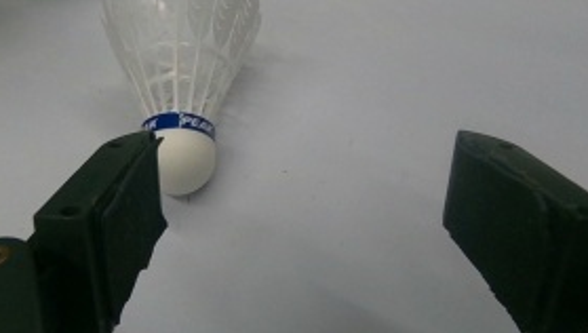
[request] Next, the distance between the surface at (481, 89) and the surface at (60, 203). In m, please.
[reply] Just about 0.161 metres.
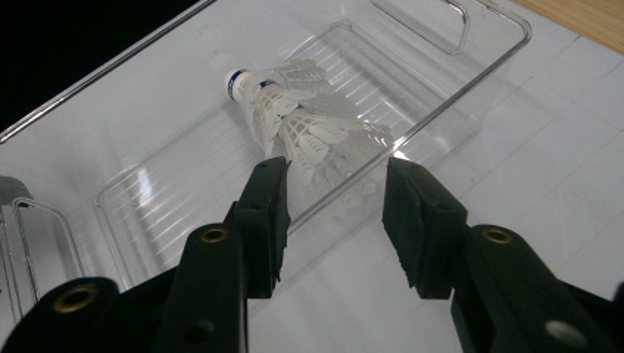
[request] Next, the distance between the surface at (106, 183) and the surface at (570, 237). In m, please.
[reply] Just about 0.318 metres.
